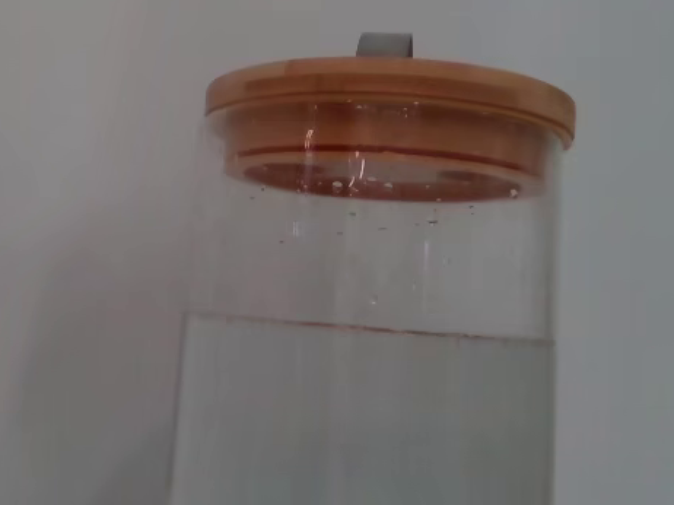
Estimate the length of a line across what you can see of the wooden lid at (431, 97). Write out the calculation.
Actual size ~ 12.7 cm
Opposite edges: (222, 77), (574, 111)
Size in pixels = sqrt((574 - 222)**2 + (111 - 77)**2) = 354 px
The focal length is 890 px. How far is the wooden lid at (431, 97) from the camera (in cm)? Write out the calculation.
Depth = focal length * actual size / size in pixels = 890 * 12.7 / 354 = 31.9 cm
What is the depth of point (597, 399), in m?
0.462
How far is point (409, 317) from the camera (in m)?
0.294
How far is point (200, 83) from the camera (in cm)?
45.2
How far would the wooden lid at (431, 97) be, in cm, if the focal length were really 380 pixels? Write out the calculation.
Depth = focal length * actual size / size in pixels = 380 * 12.7 / 354 = 13.6 cm
